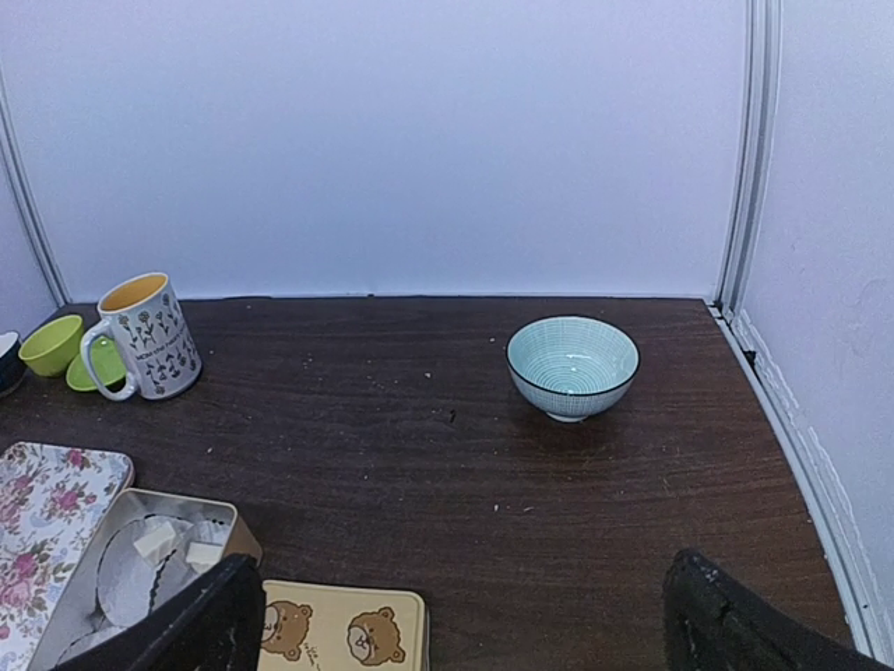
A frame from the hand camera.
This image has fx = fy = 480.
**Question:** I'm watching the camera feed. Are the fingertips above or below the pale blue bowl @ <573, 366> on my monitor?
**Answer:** Below.

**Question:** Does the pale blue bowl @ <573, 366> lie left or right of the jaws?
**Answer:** Right.

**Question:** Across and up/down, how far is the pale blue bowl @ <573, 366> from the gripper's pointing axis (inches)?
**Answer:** Right 4.2 in; down 4.3 in.

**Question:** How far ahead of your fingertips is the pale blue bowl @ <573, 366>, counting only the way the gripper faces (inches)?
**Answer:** Approx. 12.2 in.

